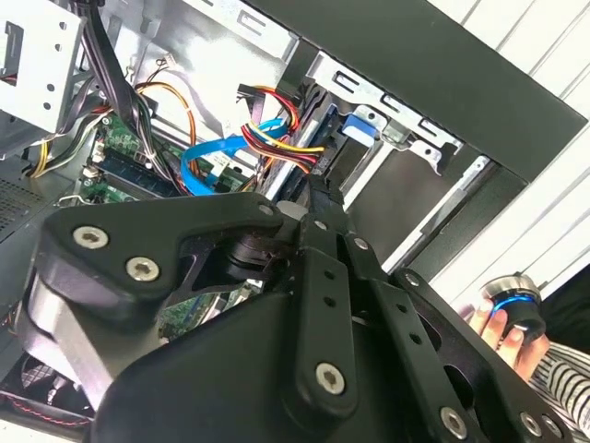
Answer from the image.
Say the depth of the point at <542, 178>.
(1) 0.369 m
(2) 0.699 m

(1) 0.369 m

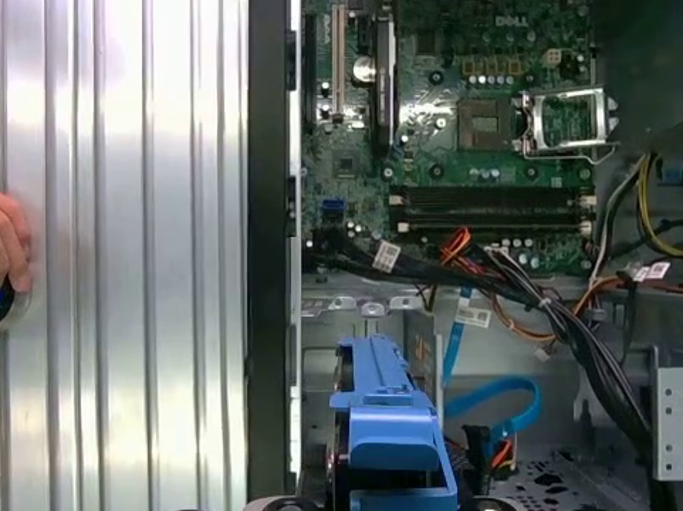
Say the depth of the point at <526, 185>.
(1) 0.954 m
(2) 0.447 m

(2) 0.447 m

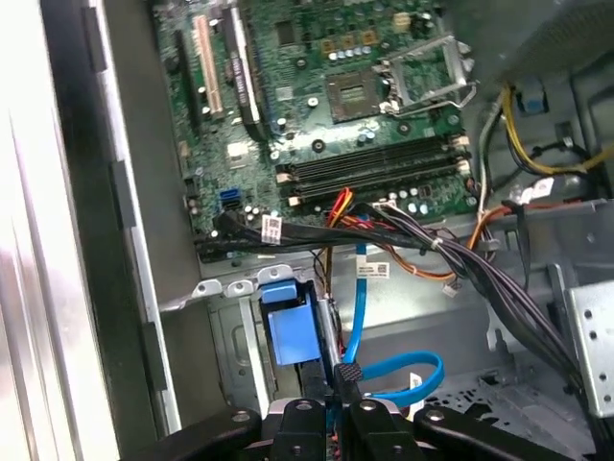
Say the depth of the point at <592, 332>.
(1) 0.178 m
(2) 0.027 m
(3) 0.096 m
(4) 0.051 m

(1) 0.178 m

